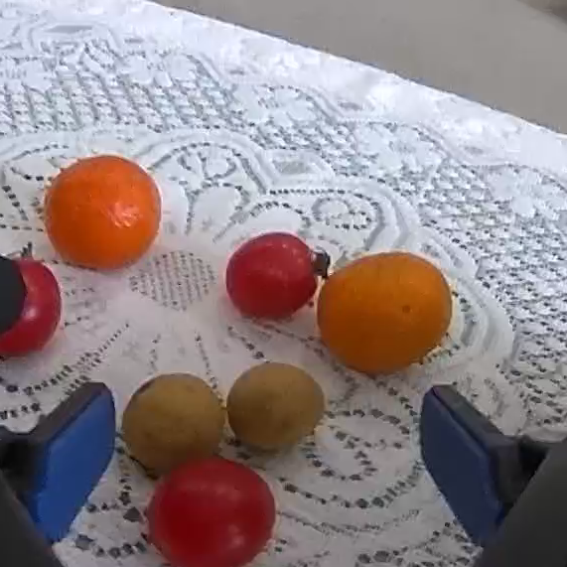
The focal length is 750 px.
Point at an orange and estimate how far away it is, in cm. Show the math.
Pixel: (102, 205)
Opposite edges: (45, 212), (160, 212)
Apparent size = 160 − 45 = 115 px
True size ≈ 4.2 cm
Depth = focal length × true size / apparent size = 750 × 4.2 / 115 = 27.4 cm
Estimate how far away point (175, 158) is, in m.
0.357
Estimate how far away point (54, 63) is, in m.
0.431
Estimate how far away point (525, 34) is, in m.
0.629
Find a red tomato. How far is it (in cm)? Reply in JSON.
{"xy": [212, 509], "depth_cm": 17.0}
